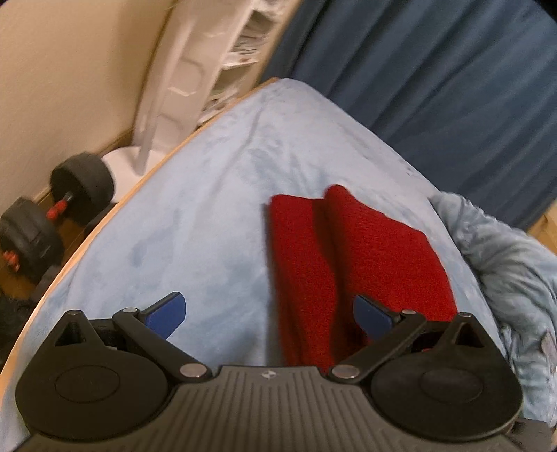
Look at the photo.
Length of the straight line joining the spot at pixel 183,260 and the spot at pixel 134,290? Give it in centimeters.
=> 5.6cm
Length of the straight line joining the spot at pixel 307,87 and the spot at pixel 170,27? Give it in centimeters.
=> 66.7cm
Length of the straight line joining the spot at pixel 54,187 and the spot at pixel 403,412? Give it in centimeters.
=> 80.9cm
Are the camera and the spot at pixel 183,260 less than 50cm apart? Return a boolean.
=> True
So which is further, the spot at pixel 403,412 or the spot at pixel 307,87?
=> The spot at pixel 307,87
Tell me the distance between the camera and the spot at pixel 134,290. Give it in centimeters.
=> 18.3cm
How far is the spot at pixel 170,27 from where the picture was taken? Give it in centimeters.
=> 58.6cm
